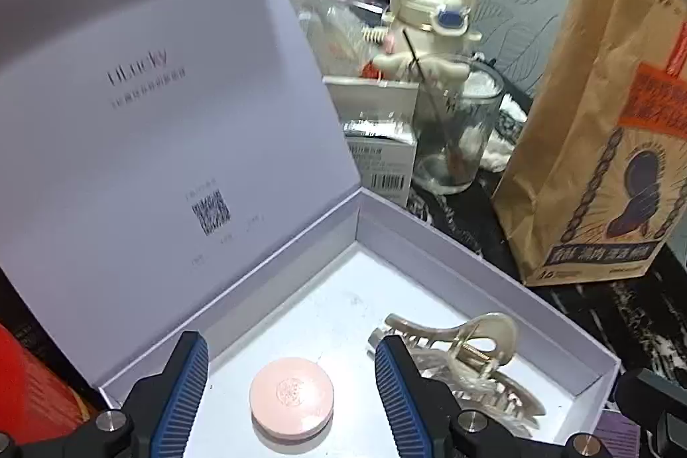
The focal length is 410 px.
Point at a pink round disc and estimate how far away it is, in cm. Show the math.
Location: (290, 394)
Edges: (249, 399), (333, 399)
Size in pixels = 333 - 249 = 84 px
Real size ≈ 4.9 cm
Distance = focal length * real size / size in pixels = 410 * 4.9 / 84 = 23.9 cm
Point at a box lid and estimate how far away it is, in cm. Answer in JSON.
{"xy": [117, 82], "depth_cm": 18.3}
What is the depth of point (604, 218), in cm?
23.0
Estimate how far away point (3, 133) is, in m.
0.15
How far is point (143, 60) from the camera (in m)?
0.19
